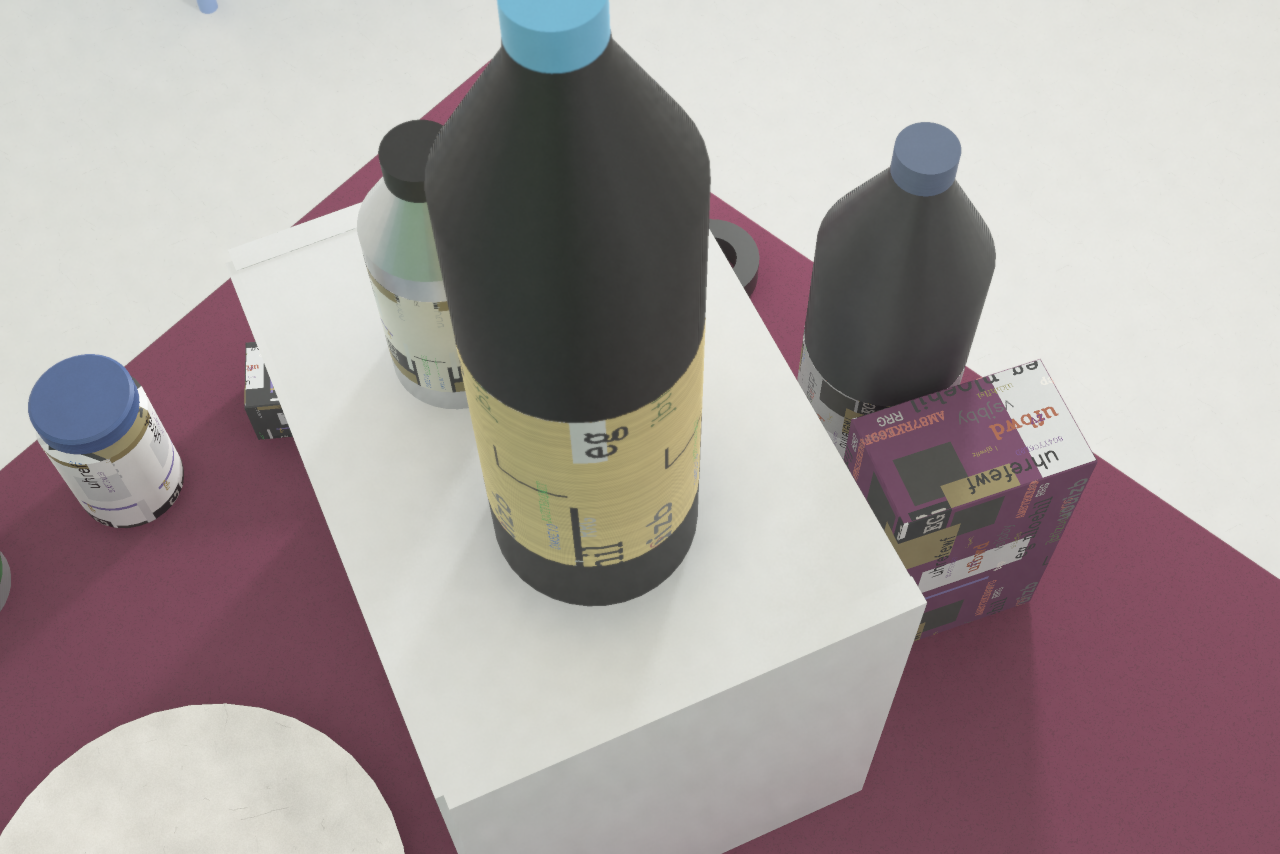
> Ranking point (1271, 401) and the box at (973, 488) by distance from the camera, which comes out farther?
point (1271, 401)
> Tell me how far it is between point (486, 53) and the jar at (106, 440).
around 159.6 centimetres
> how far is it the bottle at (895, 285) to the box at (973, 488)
around 11.0 centimetres
